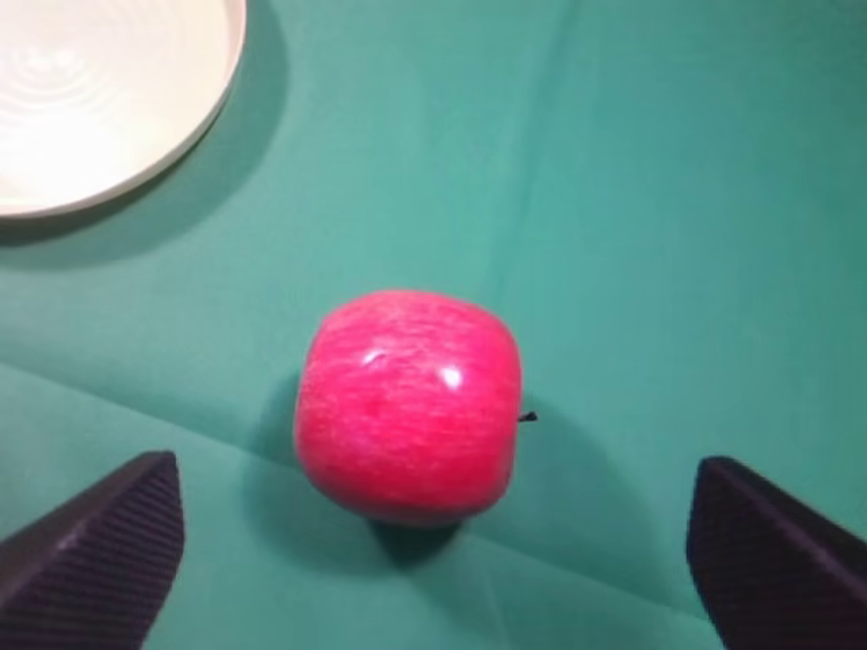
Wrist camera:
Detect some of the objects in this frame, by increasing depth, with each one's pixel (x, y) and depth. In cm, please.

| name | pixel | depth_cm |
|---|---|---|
| red apple | [408, 404] | 18.6 |
| white plate | [98, 98] | 29.5 |

